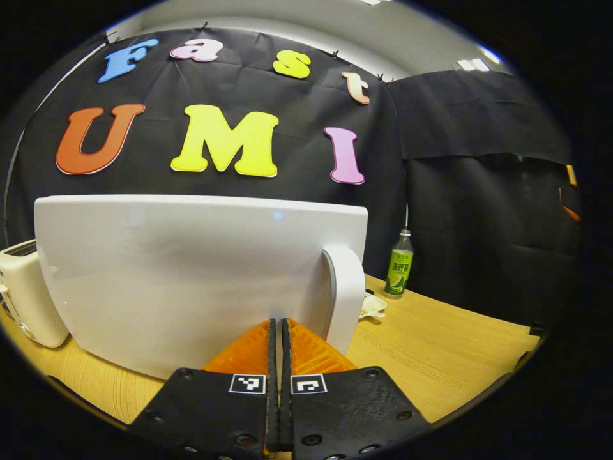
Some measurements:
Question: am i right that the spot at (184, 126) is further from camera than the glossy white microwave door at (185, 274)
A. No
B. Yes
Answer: B

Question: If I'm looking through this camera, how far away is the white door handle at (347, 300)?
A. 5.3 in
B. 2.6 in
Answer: A

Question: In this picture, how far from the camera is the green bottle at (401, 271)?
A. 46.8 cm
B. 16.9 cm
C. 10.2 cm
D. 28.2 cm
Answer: A

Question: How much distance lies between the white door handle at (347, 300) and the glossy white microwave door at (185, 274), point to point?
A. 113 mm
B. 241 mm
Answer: A

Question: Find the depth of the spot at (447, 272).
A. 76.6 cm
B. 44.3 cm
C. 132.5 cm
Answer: A

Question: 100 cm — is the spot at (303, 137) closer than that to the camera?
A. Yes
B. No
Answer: A

